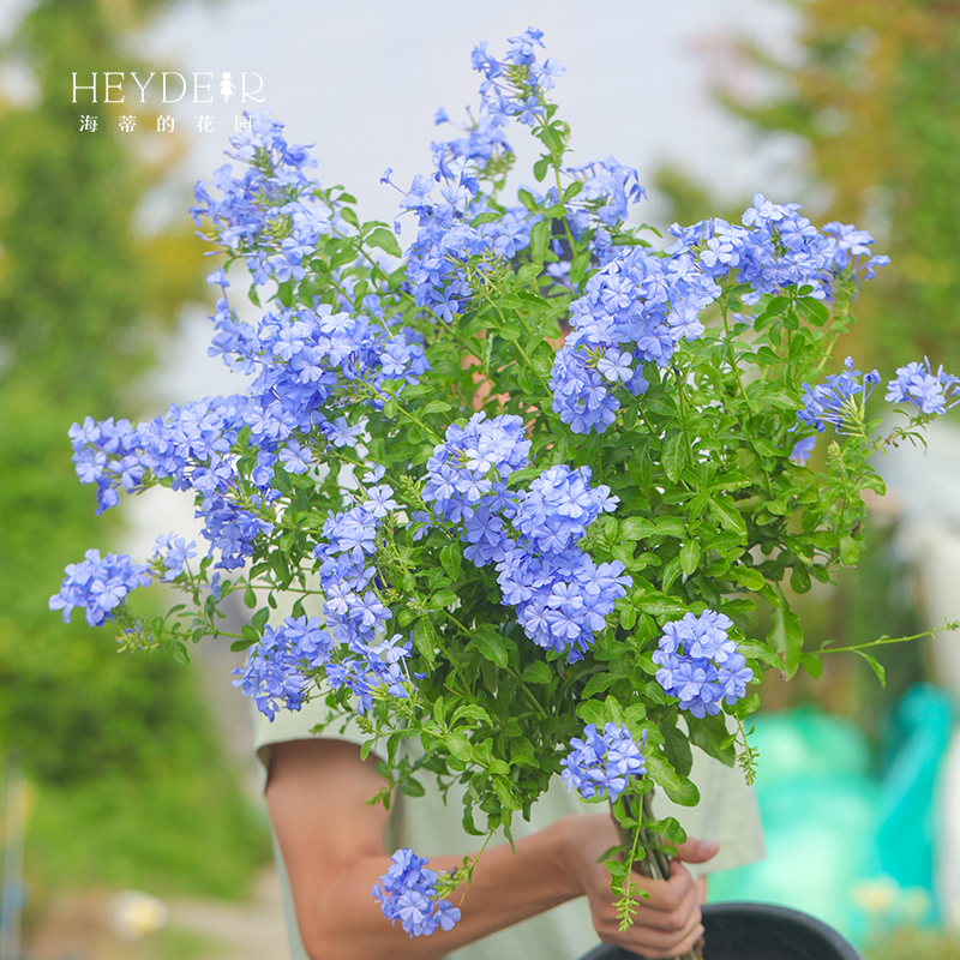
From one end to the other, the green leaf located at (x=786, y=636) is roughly 53 millimetres.
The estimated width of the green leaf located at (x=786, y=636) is 24 millimetres.
